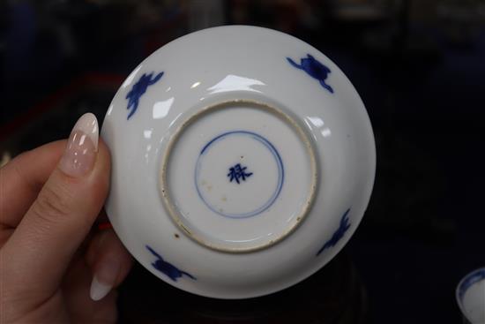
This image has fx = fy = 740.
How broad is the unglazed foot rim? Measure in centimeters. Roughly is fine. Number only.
6
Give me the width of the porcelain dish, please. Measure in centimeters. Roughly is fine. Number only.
11
